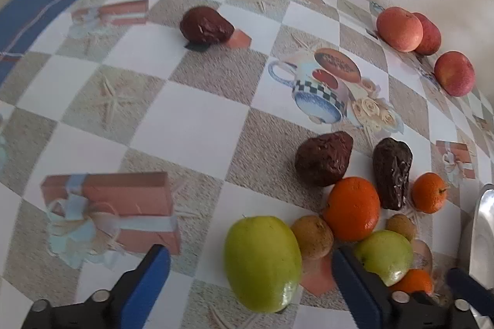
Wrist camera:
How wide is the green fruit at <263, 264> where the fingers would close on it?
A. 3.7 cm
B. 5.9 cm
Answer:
A
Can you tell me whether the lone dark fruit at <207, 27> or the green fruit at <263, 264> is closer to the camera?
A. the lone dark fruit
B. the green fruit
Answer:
B
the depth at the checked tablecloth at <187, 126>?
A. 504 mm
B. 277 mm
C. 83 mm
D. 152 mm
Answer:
D
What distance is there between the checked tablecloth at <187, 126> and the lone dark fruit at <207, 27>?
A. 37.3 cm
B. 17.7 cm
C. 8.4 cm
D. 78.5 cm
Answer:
C
